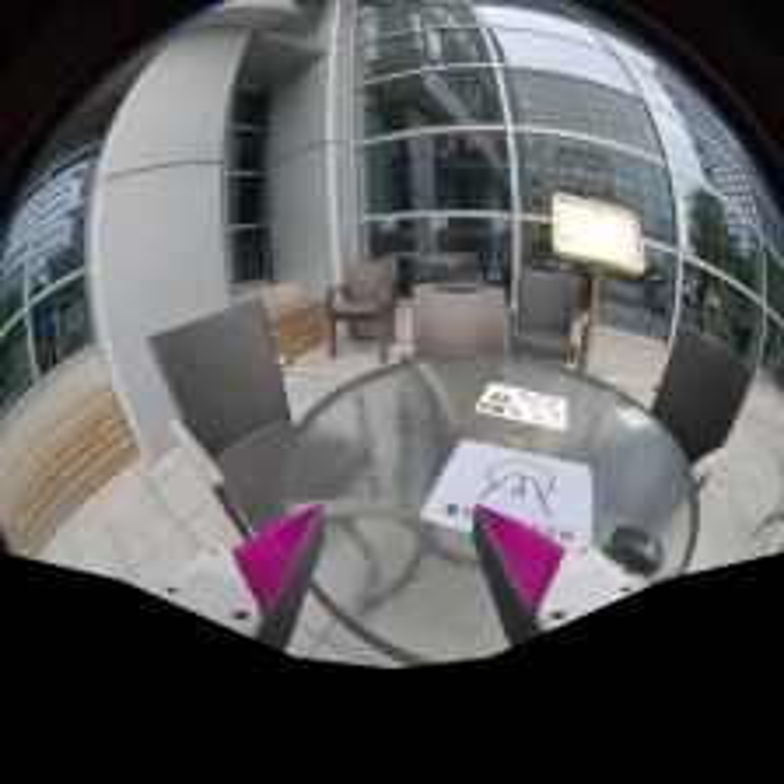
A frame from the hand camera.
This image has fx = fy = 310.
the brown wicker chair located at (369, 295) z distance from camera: 3199 millimetres
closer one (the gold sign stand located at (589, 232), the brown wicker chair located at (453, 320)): The gold sign stand
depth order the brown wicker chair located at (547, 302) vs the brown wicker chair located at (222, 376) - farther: The brown wicker chair located at (547, 302)
